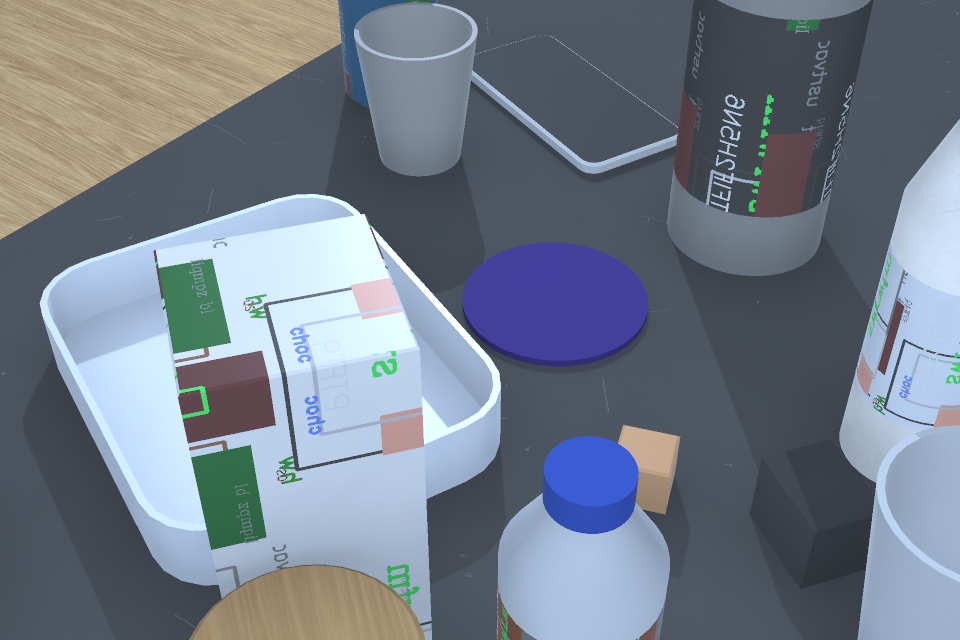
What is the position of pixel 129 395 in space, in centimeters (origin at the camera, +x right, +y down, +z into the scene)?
(-17.3, 3.7, 61.3)

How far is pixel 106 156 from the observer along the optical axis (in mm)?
2088

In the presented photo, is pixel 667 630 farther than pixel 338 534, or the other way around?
pixel 667 630

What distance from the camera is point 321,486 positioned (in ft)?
1.28

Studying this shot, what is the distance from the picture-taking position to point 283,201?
0.68 meters

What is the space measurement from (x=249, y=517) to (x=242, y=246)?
3.41 inches

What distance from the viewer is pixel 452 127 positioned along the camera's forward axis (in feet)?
2.46

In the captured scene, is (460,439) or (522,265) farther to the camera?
(522,265)

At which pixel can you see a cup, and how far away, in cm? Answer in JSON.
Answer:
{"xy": [417, 87], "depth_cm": 71.6}

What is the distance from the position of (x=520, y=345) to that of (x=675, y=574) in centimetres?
15.7

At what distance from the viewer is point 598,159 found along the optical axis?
76.5 centimetres

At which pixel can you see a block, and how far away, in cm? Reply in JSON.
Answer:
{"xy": [652, 465], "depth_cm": 54.6}

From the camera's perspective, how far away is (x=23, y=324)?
65.9 cm

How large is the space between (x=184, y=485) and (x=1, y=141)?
1741 millimetres

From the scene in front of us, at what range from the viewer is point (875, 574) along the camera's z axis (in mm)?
451

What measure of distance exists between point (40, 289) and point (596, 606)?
0.41 m

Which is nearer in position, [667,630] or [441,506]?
[667,630]

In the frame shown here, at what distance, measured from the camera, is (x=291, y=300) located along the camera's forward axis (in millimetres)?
381

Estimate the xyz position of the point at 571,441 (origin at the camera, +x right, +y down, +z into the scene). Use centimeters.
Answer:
(3.0, 3.9, 40.2)
